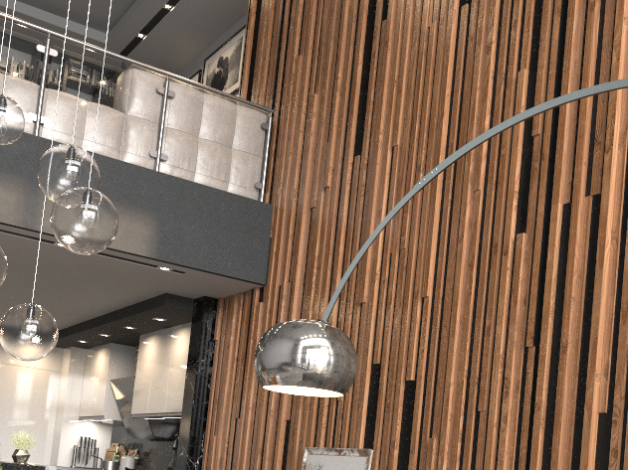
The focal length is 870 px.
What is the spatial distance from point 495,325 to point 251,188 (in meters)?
2.81

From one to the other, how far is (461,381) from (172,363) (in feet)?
13.3

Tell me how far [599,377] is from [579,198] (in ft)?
2.74

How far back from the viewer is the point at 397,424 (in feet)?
15.5

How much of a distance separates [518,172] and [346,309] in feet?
4.87

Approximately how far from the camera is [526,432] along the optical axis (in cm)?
393

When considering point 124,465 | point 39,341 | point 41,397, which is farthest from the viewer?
point 41,397

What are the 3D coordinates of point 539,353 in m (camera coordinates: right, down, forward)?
(1.04, 0.53, 3.98)

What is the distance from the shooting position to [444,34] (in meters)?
5.29

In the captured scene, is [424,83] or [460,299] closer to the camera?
[460,299]

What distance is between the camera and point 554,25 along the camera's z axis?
4492 millimetres

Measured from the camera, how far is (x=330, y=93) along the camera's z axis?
20.6 feet

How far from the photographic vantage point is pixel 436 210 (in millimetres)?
4926

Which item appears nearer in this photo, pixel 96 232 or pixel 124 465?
pixel 96 232

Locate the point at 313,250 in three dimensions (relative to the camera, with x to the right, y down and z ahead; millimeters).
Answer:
(-7, 110, 5968)

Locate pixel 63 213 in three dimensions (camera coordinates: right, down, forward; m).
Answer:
(-0.88, -0.07, 3.13)

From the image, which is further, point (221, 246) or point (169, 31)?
point (169, 31)

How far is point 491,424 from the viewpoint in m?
4.11

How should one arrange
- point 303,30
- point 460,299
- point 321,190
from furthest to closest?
1. point 303,30
2. point 321,190
3. point 460,299

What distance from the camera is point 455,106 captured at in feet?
16.5

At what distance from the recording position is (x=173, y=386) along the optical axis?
7729 mm

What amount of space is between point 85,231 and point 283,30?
4347 millimetres

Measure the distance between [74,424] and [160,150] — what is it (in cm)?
481
